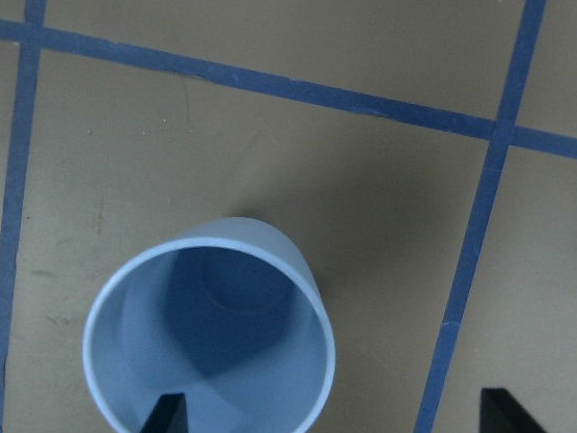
Question: What's the depth of point 201,176 in this frame?
Answer: Approximately 24.3 cm

Question: I want to know how far point 215,131 is from the camera.
Answer: Approximately 23.9 cm

Question: How far does point 415,299 lie from the point of view of this shot?
Answer: Approximately 25.1 cm

